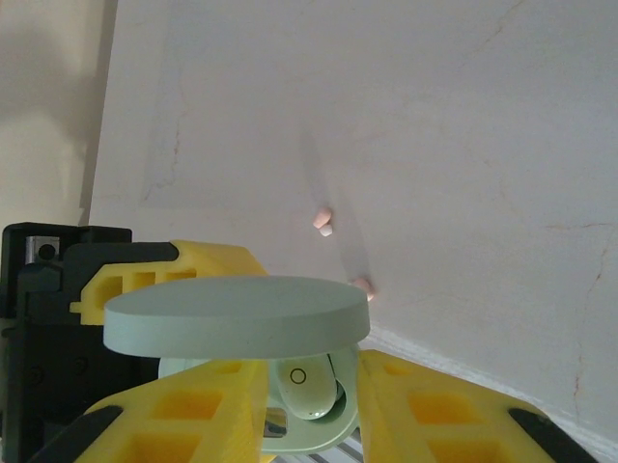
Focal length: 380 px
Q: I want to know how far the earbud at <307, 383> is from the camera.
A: The earbud at <307, 383> sits about 98 millimeters away.
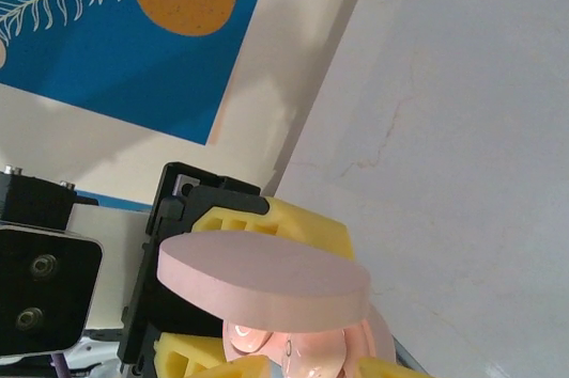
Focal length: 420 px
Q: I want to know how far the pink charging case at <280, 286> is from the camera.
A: The pink charging case at <280, 286> sits about 84 millimeters away.
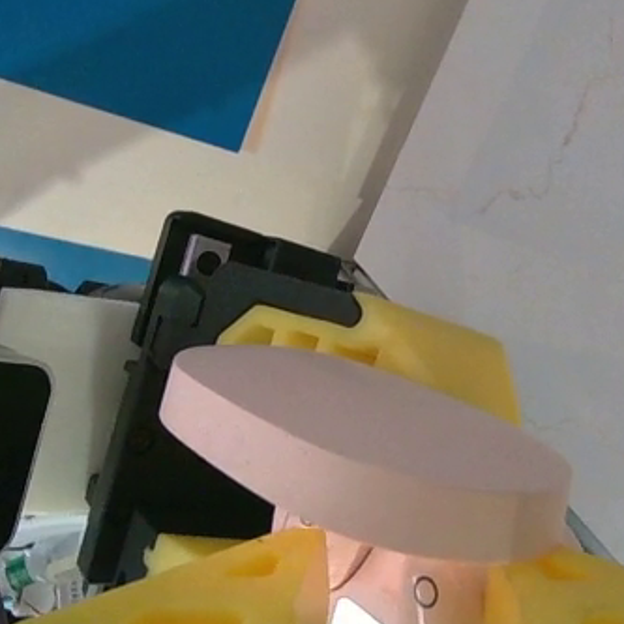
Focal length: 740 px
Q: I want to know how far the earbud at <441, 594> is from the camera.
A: The earbud at <441, 594> sits about 93 millimeters away.
